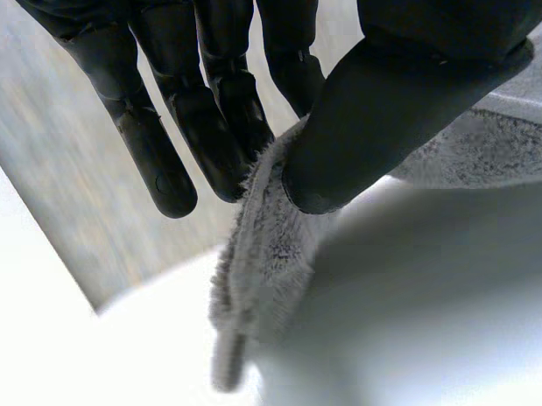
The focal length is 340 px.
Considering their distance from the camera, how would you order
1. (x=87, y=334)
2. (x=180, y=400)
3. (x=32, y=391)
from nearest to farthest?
1. (x=180, y=400)
2. (x=32, y=391)
3. (x=87, y=334)

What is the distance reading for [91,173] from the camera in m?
0.60

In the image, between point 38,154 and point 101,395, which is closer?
point 101,395

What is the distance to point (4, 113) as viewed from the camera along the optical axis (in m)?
0.56

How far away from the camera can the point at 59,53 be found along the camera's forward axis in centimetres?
56.3

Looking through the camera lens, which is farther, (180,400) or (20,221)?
(20,221)

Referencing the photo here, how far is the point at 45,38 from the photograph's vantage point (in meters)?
0.56

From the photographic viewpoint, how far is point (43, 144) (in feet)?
1.91

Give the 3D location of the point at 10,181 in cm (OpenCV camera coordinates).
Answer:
(-44.4, -3.7, 58.5)

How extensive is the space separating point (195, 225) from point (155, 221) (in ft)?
0.24

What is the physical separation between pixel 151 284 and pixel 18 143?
329mm

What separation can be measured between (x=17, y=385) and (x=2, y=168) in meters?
0.37

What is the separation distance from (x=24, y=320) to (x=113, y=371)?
166mm

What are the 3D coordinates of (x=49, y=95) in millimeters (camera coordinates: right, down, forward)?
(-368, -178, 571)

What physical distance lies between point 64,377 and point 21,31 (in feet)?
1.72

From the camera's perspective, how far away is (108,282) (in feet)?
2.11

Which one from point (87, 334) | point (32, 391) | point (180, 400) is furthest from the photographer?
point (87, 334)

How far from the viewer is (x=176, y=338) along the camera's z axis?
15.64 inches

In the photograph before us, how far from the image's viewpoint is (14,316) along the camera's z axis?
1.452ft

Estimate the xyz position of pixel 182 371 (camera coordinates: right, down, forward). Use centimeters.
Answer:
(-8.6, 16.4, 33.1)

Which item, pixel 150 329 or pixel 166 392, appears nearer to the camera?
pixel 166 392

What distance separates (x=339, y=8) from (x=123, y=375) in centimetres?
66.5

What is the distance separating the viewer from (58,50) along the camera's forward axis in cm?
56.2
